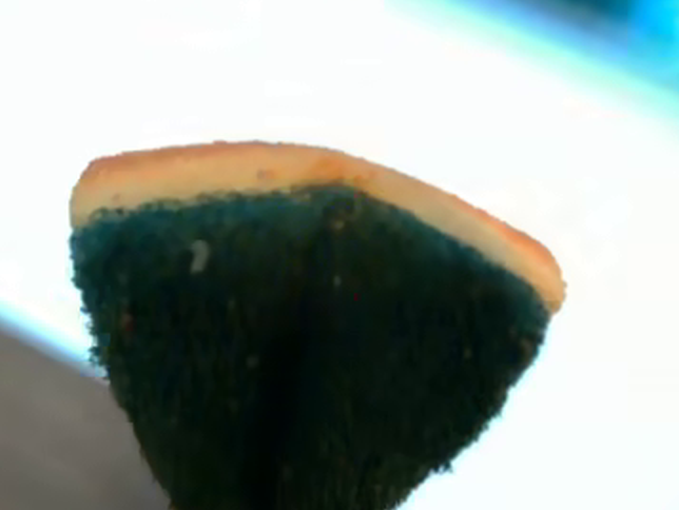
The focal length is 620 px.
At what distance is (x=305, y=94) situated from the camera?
358 millimetres

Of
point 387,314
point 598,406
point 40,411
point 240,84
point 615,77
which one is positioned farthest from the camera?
point 40,411

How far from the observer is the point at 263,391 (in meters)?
0.065

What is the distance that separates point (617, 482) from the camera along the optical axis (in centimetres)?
42.7

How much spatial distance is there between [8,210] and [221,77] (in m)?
0.227

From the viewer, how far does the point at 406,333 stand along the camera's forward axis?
0.218 feet

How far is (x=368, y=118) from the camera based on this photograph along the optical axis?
356 mm

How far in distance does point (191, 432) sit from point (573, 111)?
31.9 centimetres

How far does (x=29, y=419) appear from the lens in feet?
1.498

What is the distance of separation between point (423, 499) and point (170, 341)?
47.2 centimetres

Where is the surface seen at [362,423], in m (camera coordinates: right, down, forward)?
(0.002, 0.018, 0.067)

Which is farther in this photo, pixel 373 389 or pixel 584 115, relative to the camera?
pixel 584 115

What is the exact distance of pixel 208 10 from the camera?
0.348 meters

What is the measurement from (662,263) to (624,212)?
0.036m

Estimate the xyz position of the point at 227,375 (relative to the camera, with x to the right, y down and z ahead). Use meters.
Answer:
(-0.012, 0.013, 0.064)

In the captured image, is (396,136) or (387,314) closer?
(387,314)

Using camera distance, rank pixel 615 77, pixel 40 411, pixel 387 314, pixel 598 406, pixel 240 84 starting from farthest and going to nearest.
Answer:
pixel 40 411 > pixel 598 406 > pixel 240 84 > pixel 615 77 > pixel 387 314

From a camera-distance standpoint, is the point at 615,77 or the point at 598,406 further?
the point at 598,406

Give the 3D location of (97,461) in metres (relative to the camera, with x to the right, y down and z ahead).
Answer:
(-0.186, 0.159, 0.452)

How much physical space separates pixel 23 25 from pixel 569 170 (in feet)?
1.110

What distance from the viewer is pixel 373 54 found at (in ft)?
1.133

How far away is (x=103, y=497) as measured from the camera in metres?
0.432
